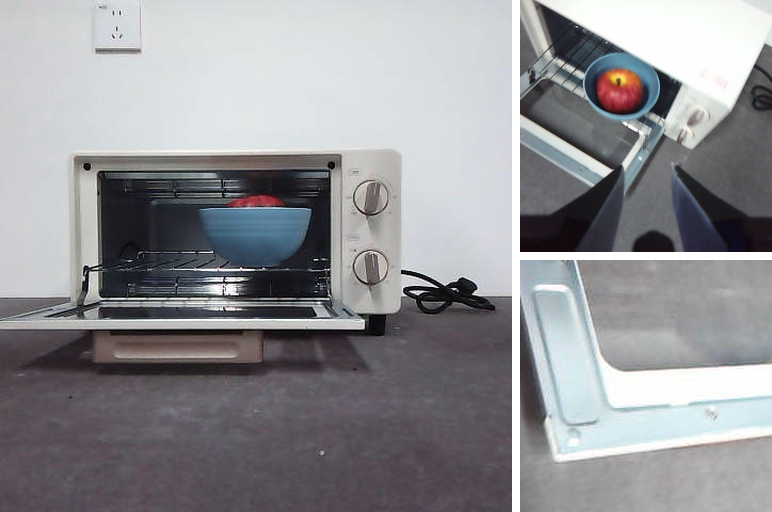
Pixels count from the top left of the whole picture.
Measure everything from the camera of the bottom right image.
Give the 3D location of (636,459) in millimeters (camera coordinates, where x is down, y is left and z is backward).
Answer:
(41, 6, -329)

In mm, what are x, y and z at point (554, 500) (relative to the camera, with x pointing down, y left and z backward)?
(58, 46, -301)

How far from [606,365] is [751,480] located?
12.3 cm

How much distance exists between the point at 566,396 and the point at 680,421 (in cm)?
5.8

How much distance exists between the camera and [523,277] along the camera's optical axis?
297 millimetres

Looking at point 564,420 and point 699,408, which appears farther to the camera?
point 699,408

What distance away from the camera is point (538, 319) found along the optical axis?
290 millimetres

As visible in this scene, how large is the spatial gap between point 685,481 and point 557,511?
0.077 m

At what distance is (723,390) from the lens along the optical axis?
0.316 metres

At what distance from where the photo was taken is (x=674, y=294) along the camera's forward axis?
1.272 ft

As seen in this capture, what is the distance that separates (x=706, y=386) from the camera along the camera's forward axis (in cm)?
31.3

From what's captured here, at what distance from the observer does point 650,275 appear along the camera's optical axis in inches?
15.21

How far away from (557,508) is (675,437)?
0.070 metres

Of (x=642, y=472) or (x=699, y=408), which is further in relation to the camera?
(x=642, y=472)

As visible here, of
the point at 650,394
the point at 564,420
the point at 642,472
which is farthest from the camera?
the point at 642,472

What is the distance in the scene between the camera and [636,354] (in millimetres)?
357

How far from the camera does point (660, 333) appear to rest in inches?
14.61
